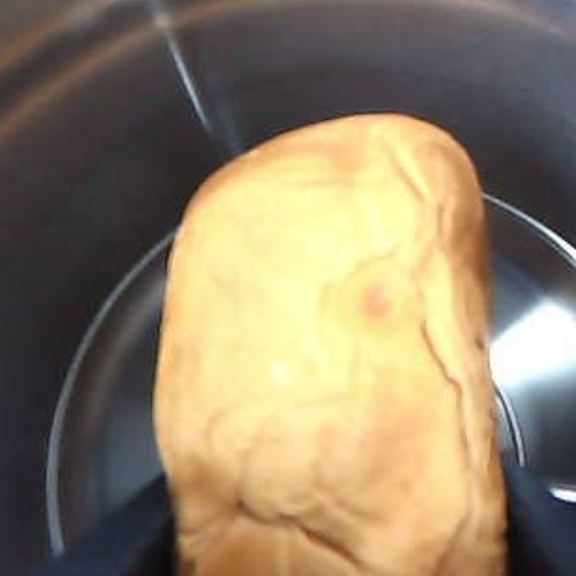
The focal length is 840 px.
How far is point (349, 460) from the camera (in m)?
0.089
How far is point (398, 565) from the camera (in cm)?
8.8
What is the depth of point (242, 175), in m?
0.101
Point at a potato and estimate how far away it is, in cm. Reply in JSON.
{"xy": [336, 421], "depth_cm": 8.9}
